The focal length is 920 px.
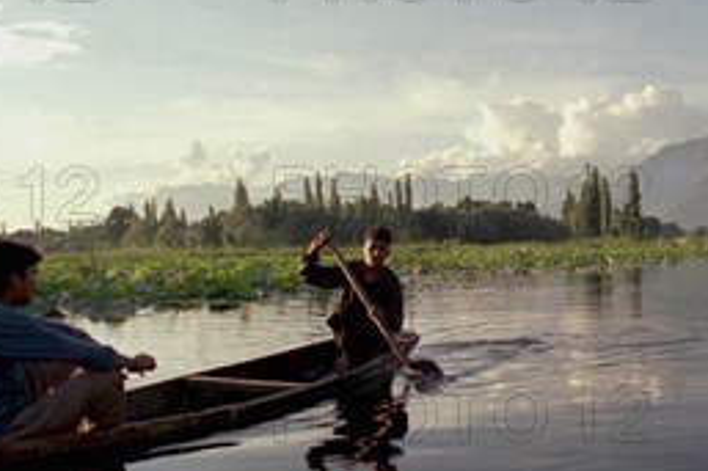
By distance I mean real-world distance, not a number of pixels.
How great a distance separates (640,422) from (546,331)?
940 cm

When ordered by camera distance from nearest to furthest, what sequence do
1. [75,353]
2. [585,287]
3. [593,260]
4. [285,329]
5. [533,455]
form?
[75,353]
[533,455]
[285,329]
[585,287]
[593,260]

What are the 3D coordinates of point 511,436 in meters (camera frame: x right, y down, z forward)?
(1.61, 2.07, 9.28)

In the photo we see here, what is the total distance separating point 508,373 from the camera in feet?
44.6

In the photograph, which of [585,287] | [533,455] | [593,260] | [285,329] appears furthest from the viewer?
[593,260]

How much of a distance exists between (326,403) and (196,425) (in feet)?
10.6

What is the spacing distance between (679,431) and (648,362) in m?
5.11

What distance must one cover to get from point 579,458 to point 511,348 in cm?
817

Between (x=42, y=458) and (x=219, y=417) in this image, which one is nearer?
(x=42, y=458)

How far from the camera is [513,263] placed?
54111 millimetres

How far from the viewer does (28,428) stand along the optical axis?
720 centimetres

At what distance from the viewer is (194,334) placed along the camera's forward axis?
21363 mm

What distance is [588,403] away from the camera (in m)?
10.9

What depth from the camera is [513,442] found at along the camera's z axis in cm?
902

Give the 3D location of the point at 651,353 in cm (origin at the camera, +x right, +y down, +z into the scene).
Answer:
(499, 201, 1491)

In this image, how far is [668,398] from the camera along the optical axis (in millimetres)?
10949

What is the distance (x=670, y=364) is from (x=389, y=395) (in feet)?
15.0

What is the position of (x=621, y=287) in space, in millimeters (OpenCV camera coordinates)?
(9811, 1952, 32860)

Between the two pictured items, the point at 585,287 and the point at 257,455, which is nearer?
the point at 257,455

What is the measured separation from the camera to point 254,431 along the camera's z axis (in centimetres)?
1027

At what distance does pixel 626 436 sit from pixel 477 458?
5.52ft

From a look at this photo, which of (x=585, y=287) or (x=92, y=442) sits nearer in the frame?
(x=92, y=442)

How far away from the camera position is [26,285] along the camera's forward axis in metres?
7.28
